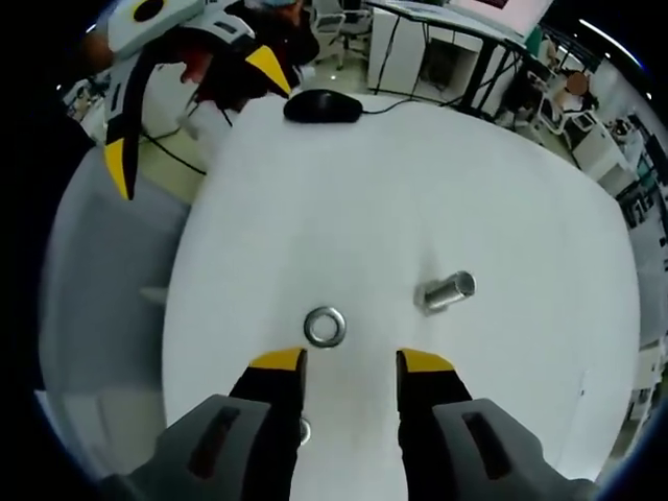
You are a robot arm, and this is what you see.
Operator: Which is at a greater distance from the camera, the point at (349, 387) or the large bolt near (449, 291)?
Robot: point at (349, 387)
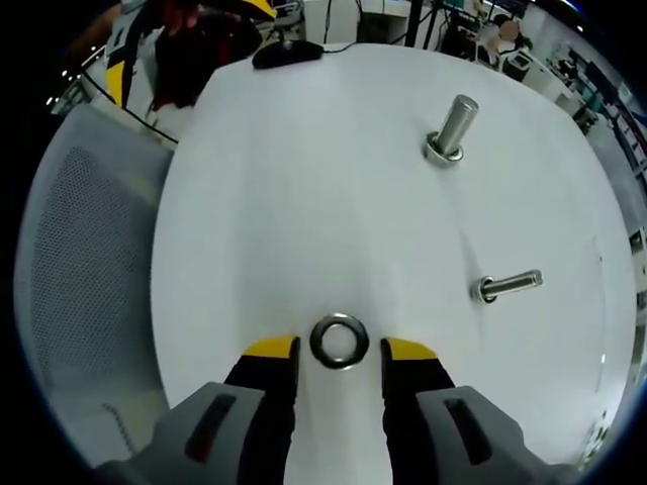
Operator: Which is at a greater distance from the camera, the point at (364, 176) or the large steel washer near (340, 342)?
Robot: point at (364, 176)
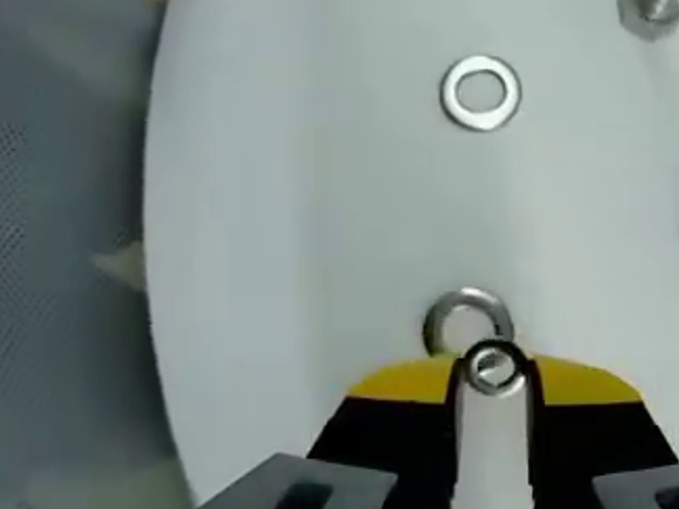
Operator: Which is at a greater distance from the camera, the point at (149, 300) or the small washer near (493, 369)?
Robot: point at (149, 300)
